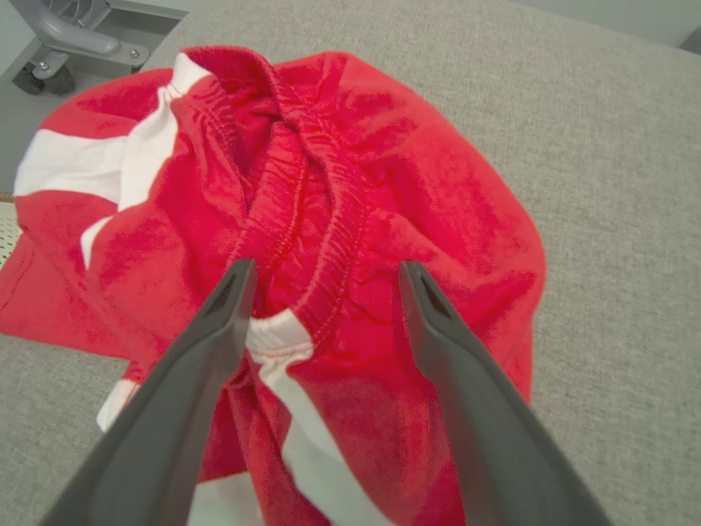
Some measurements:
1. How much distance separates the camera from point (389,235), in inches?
4.7 inches
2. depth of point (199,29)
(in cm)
22.6 centimeters
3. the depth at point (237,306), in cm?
8.5 centimeters
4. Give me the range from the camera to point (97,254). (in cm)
11.0 centimeters
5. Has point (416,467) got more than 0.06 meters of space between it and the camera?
yes
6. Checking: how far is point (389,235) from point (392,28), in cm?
15.9 centimeters
